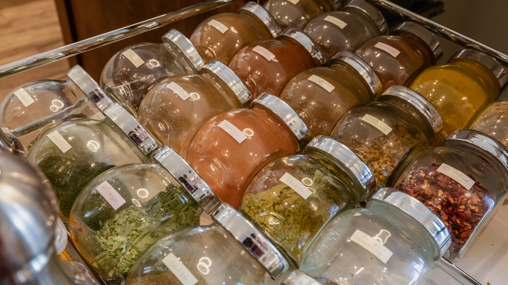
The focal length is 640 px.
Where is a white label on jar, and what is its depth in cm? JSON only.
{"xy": [372, 245], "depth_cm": 36.4}
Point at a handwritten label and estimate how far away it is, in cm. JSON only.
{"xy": [456, 176], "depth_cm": 41.6}
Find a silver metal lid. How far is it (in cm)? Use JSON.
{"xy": [417, 215], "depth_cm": 37.3}
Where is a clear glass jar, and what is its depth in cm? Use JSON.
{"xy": [306, 193], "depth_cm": 39.2}
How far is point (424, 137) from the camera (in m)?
0.463
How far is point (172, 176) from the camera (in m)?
0.394
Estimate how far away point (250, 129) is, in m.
0.432
